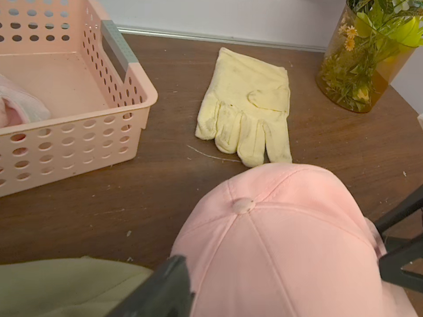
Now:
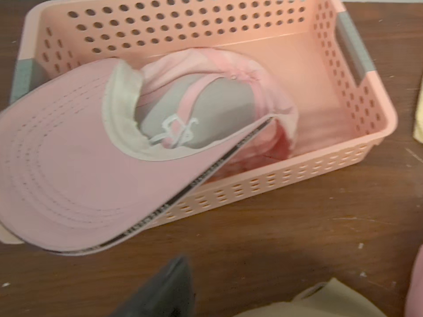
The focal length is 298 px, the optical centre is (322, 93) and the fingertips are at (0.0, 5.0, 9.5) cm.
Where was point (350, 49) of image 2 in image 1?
[115, 49]
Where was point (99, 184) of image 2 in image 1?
out of view
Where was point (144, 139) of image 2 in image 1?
out of view
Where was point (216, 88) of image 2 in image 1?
out of view
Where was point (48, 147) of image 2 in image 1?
out of view
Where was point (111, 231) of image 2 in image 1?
out of view
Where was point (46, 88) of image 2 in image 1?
out of view
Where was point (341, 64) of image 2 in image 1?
[109, 69]
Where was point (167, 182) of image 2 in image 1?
out of view
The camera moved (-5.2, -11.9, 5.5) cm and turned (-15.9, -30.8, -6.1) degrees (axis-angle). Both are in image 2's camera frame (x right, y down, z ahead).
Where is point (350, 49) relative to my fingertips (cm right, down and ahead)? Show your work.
Match in image 1: (115, 49)
Lens distortion: small
With the camera's turn undone = (115, 49) rotated by (15.9, 30.8, 6.1) degrees = (303, -38)
Parallax in y = -38 - 49 = -87 px
Pixels from centre = -38 - 93 = -131 px
Depth = (focal length * move down - pixels from centre * move ahead) / parallax = (298 * (-11.9) - (-131) * 5.5) / (-87) = (-3546.2 - (-720.5)) / (-87) = -2825.7 / (-87) = 32.5 cm
Right of the camera: about 3.1 cm
Down from the camera: about -4.5 cm
Offset = (right, down, depth) - fingertips = (3.1, -4.5, 32.5) - (0.0, 5.0, 9.5) = (3.1, -9.5, 23.0) cm
Between the fingers? no
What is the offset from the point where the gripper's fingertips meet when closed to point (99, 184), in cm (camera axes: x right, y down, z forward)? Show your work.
Match in image 1: out of view, so can't triangulate
Depth: about 20.7 cm
Right of the camera: about -15.5 cm
Down from the camera: about 5.8 cm
Offset = (right, down, depth) - fingertips = (-15.5, 5.8, 20.7) - (0.0, 5.0, 9.5) = (-15.5, 0.8, 11.2) cm
Between the fingers? no
